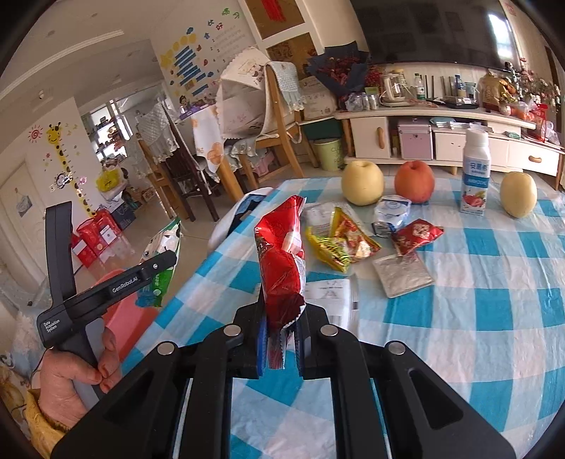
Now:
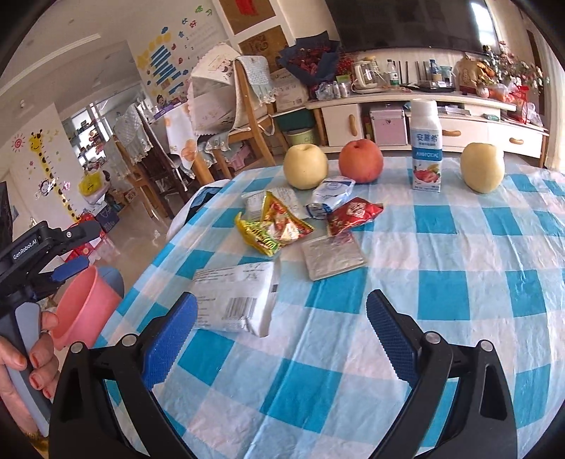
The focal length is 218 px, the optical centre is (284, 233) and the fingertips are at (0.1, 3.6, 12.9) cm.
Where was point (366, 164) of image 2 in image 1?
[421, 185]
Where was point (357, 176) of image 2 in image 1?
[413, 197]
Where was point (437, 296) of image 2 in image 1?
[489, 311]
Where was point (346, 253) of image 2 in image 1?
[416, 272]
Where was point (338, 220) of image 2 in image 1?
[405, 240]
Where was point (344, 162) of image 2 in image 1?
[400, 182]
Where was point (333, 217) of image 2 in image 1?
[399, 236]
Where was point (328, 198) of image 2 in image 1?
[390, 217]
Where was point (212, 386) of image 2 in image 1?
[293, 406]
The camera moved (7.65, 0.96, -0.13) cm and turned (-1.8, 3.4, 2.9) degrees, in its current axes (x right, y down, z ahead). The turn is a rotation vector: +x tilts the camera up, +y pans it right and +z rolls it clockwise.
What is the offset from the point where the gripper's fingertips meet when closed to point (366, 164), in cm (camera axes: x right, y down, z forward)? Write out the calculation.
In image 1: (421, 185)
Lens distortion: too large to triangulate
Depth by eye ~ 31.0 cm
Right of the camera ~ 12.7 cm
Down from the camera ~ -10.8 cm
From the fingertips = (right, down, depth) - fingertips = (12.7, -10.8, 31.0) - (0.1, 3.6, 12.9) = (12.6, -14.4, 18.1) cm
Between the fingers? no
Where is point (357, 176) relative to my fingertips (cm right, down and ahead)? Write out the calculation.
In image 1: (413, 197)
Lens distortion: too large to triangulate
Depth by eye ~ 32.5 cm
Right of the camera ~ 11.7 cm
Down from the camera ~ -9.1 cm
From the fingertips = (right, down, depth) - fingertips = (11.7, -9.1, 32.5) - (0.1, 3.6, 12.9) = (11.6, -12.7, 19.6) cm
Between the fingers? no
